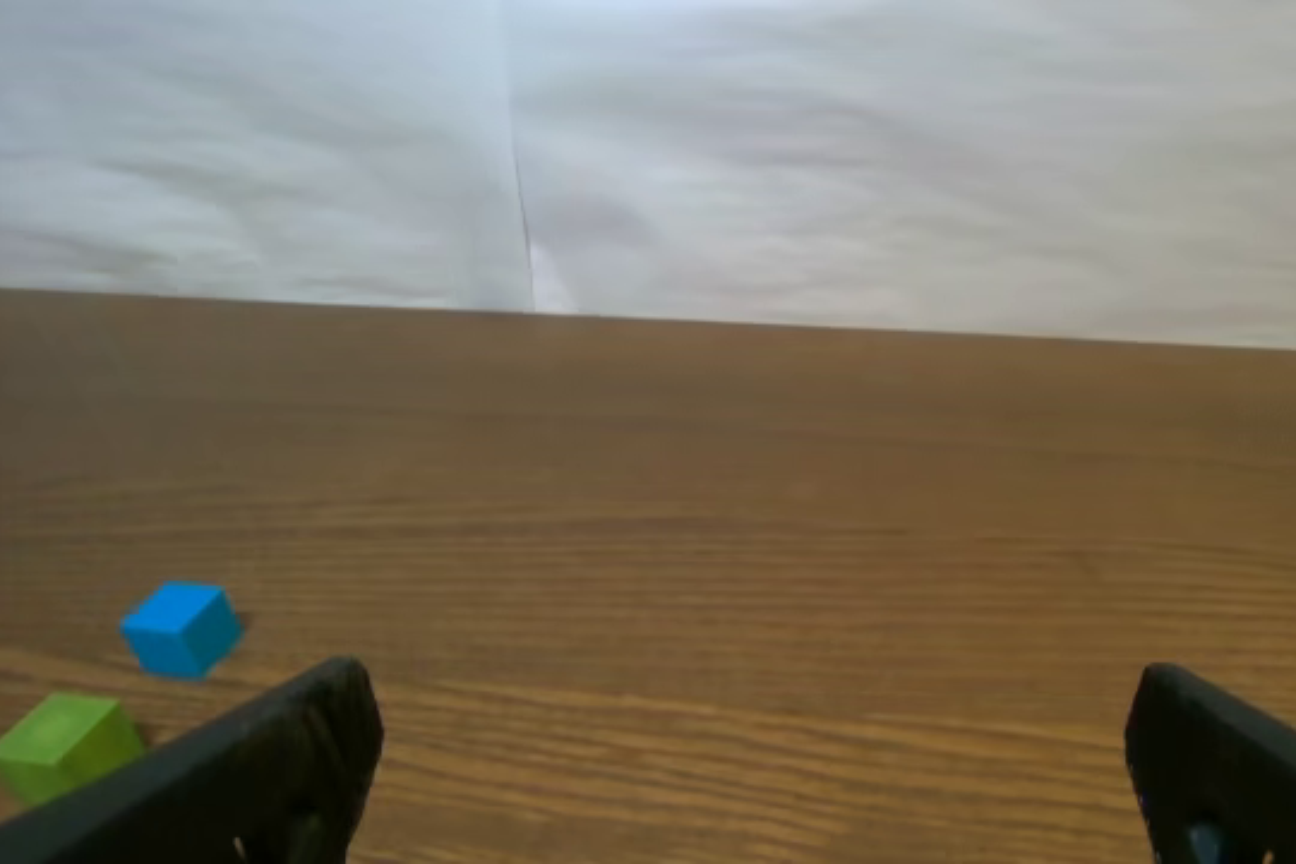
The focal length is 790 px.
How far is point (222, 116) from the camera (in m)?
0.592
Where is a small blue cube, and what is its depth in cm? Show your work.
Pixel: (181, 632)
Opposite edges: (155, 595), (212, 663)
Size in pixels = √((212 − 155)² + (663 − 595)²) = 89 px
True size ≈ 3.6 cm
Distance from the camera = focal length × true size ÷ size in pixels = 790 × 3.6 ÷ 89 = 32.0 cm
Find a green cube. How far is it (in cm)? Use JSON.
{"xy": [73, 740], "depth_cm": 26.0}
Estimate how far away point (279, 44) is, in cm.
56.1
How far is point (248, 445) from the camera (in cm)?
47.2
